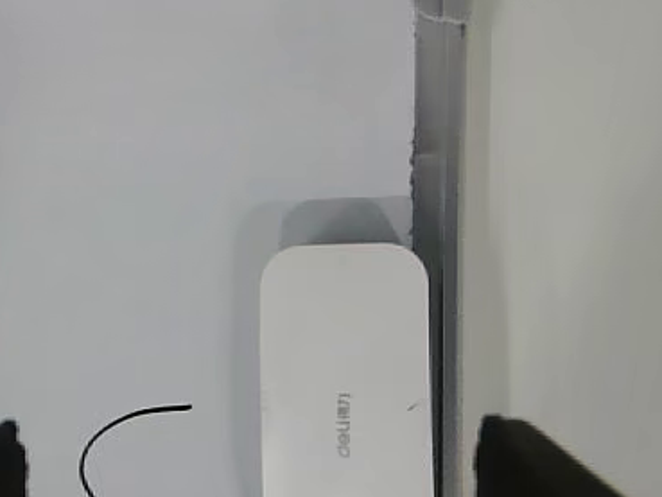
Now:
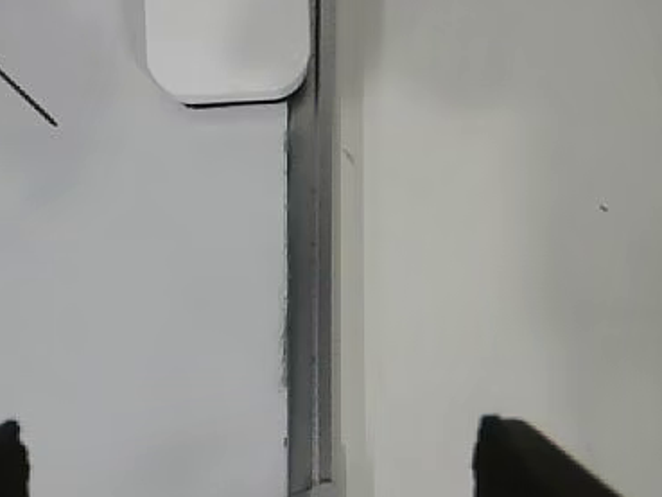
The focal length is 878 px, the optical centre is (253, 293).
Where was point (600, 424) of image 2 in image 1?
out of view
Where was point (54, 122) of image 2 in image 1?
out of view
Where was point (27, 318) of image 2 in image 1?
out of view
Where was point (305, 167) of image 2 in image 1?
out of view
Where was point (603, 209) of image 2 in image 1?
out of view
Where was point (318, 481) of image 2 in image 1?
out of view
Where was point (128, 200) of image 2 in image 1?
out of view
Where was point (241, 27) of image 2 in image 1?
out of view
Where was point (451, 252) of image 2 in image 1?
out of view
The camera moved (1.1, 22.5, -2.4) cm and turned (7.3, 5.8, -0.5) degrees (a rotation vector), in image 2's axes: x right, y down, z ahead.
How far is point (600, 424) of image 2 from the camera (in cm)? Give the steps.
Match in image 1: out of view, so can't triangulate
Depth by eye ≈ 32.4 cm
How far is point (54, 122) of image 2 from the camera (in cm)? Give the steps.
Match in image 1: out of view, so can't triangulate
Depth by eye ≈ 35.0 cm
